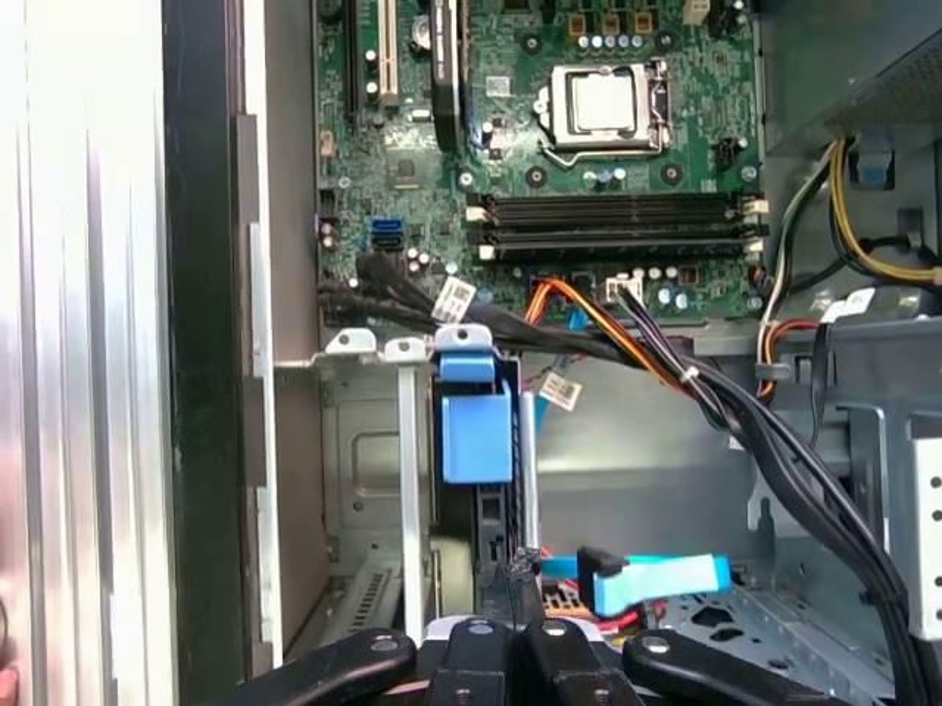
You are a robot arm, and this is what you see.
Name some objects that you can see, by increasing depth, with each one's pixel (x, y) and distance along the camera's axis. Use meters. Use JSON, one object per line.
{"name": "blue plastic latch", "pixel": [638, 583], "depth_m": 0.136}
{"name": "blue plastic latch", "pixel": [462, 366], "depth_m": 0.175}
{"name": "blue plastic latch", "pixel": [477, 428], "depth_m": 0.178}
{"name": "black cable bundle", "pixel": [799, 478], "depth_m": 0.221}
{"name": "light blue ribbon cable", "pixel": [579, 319], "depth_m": 0.282}
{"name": "yellow cable", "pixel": [567, 290], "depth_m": 0.283}
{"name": "yellow cable", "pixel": [847, 234], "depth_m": 0.294}
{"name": "green motherboard", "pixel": [380, 155], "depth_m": 0.320}

